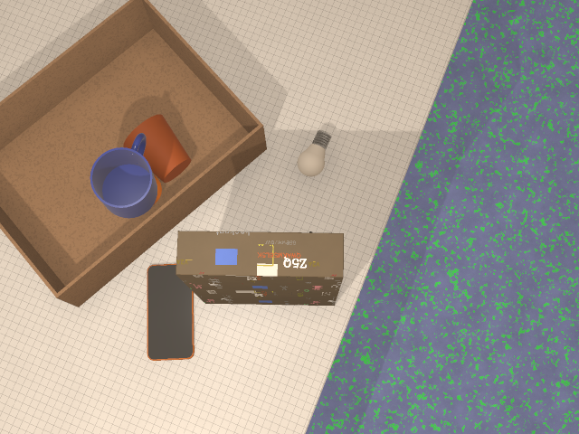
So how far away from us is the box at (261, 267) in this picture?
By my estimate, the box at (261, 267) is 100 centimeters from the camera.
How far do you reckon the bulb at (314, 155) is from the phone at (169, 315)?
As the crow flies, the bulb at (314, 155) to the phone at (169, 315) is 34 centimeters.
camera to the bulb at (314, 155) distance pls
The bulb at (314, 155) has a depth from the camera of 130 centimeters.
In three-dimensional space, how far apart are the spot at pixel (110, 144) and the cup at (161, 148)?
The segment joining the spot at pixel (110, 144) and the cup at (161, 148) has a length of 13 centimeters.
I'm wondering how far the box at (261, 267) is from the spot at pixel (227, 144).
Going straight from the spot at pixel (227, 144) to the box at (261, 267) covers 41 centimeters.
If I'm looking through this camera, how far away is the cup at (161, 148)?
The camera is separated from the cup at (161, 148) by 128 centimeters.
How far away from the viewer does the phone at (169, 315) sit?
The distance between the lens and the phone at (169, 315) is 129 centimeters.
